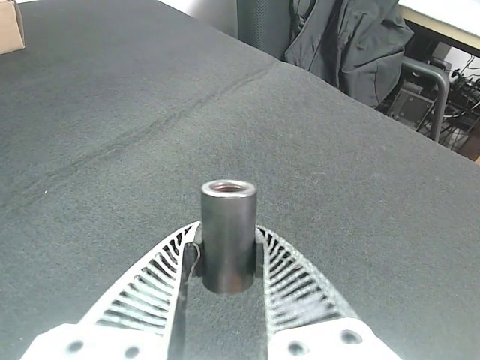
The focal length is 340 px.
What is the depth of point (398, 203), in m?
0.325
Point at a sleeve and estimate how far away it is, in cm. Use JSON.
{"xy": [229, 221], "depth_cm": 11.5}
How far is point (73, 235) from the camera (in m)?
0.248
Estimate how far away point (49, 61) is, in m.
0.390
